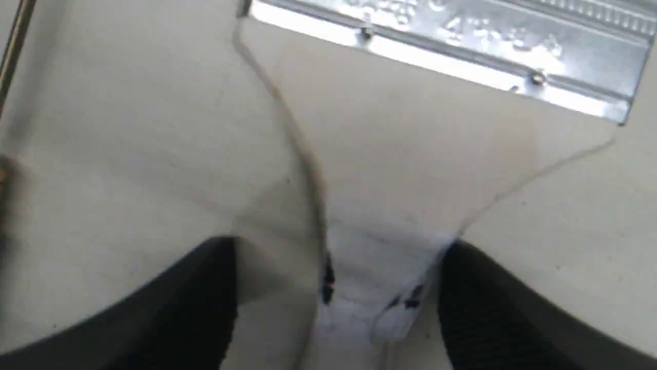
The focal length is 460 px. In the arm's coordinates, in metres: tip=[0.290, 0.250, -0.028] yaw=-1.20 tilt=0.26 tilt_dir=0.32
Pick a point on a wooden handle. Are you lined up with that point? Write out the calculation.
Wooden handle: at (360, 288)
Going straight down, the gripper lands at: (337, 274)
Offset right in the image: about 0.005 m
Offset up in the image: about -0.001 m
Image right, in the arm's axes = (cos(yaw), sin(yaw)) = (cos(-1.20), sin(-1.20)) = (0.362, -0.932)
Image up, in the arm's axes = (-sin(yaw), cos(yaw)) = (0.932, 0.362)
Move = offset right * image right + offset up * image up = 0.005 * (0.362, -0.932) + (-0.001) * (0.932, 0.362) = (0.001, -0.005) m
Goal = tip + move = (0.290, 0.250) + (0.001, -0.005) = (0.291, 0.245) m
Length of the move = sqrt(0.001^2 + (-0.005)^2) = 0.005 m
Lined up (within 0.02 m)? 0.005 < 0.02, so yes
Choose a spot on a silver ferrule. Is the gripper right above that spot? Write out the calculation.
Silver ferrule: at (462, 56)
Going straight down, the gripper lands at: (337, 274)
Offset right in the image: about 0.028 m
Offset up in the image: about 0.057 m
Image right, in the arm's axes = (cos(yaw), sin(yaw)) = (cos(-1.20), sin(-1.20)) = (0.362, -0.932)
Image up, in the arm's axes = (-sin(yaw), cos(yaw)) = (0.932, 0.362)
Move = offset right * image right + offset up * image up = 0.028 * (0.362, -0.932) + 0.057 * (0.932, 0.362) = (0.063, -0.005) m
Goal = tip + move = (0.290, 0.250) + (0.063, -0.005) = (0.353, 0.245) m
Length of the move = sqrt(0.063^2 + (-0.005)^2) = 0.063 m
Lined up (within 0.02 m)? 0.063 >= 0.02, so no
